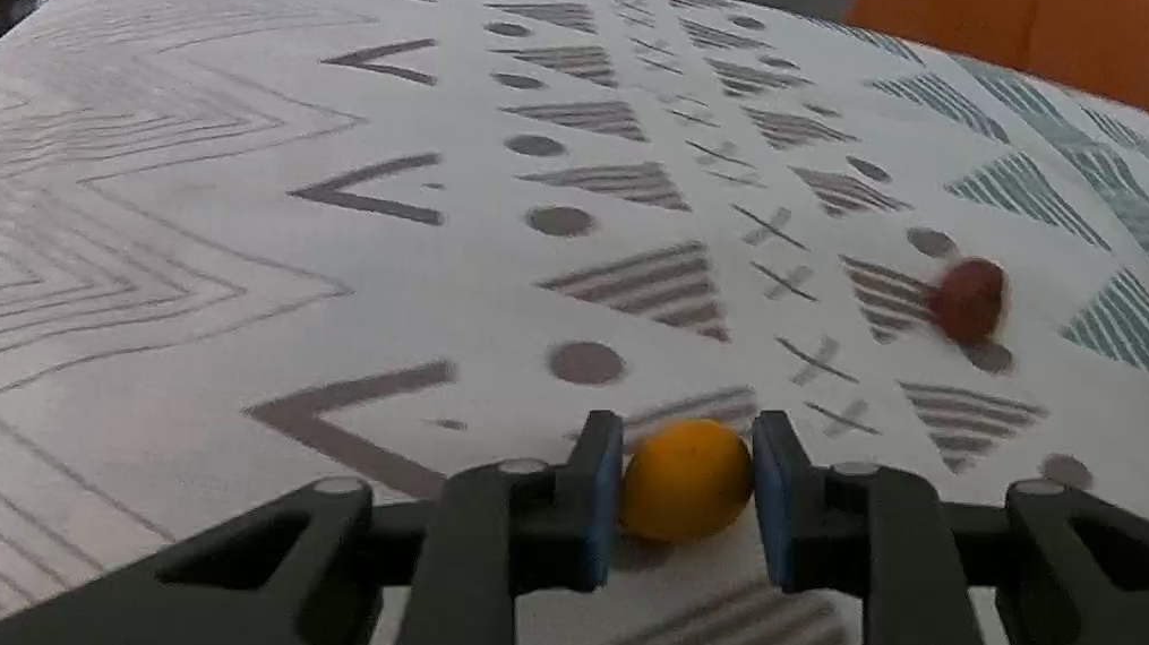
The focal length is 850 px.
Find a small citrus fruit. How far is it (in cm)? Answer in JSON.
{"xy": [685, 482], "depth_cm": 13.4}
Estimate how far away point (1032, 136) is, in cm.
40.1
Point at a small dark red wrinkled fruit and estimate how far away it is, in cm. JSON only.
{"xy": [970, 299], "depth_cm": 24.0}
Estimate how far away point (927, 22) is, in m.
0.67
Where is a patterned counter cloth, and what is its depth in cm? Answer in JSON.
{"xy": [191, 213], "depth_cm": 19.2}
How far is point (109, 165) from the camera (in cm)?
19.5
